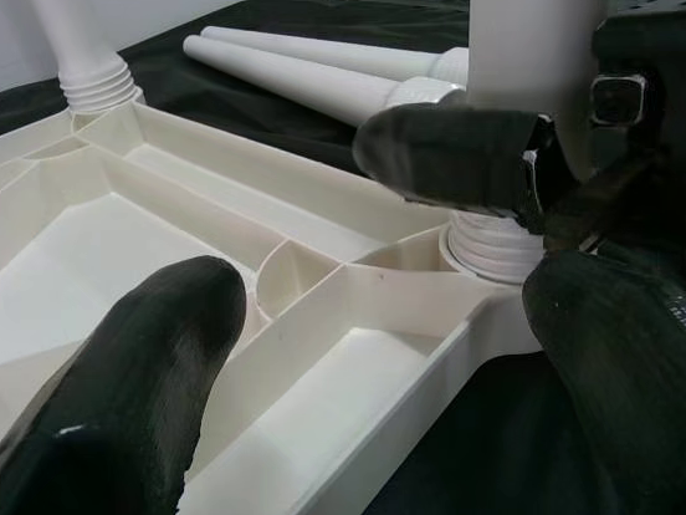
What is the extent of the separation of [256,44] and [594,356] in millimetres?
440

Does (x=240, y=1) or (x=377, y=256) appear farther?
(x=240, y=1)

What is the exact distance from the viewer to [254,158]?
0.275 meters

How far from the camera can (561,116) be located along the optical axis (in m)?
0.137

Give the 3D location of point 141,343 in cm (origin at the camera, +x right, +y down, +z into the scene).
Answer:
(-2.6, 1.1, 6.6)

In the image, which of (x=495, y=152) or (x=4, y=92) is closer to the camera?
(x=495, y=152)

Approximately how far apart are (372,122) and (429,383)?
0.084 metres

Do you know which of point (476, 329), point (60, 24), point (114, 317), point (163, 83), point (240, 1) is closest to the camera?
point (114, 317)

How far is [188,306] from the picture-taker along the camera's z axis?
0.259 feet

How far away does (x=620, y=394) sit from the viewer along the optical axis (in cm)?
7.0

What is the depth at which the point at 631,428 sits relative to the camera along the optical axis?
6.8 centimetres

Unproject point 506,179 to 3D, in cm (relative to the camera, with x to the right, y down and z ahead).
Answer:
(4.2, -2.0, 13.0)

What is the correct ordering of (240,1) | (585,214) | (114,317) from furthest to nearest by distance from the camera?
(240,1) → (585,214) → (114,317)

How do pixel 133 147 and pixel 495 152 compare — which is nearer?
pixel 495 152

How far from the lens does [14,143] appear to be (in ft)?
1.063

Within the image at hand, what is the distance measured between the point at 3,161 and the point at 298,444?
281 millimetres

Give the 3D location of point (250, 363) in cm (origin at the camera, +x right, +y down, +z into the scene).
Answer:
(-2.9, 3.4, 16.2)

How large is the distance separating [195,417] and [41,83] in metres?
0.512

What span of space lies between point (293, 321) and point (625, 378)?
0.385ft

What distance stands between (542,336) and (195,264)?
6.7 centimetres

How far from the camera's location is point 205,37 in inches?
18.87

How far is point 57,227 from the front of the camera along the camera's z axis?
28.8 cm

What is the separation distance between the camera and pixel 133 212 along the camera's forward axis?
29.0 centimetres
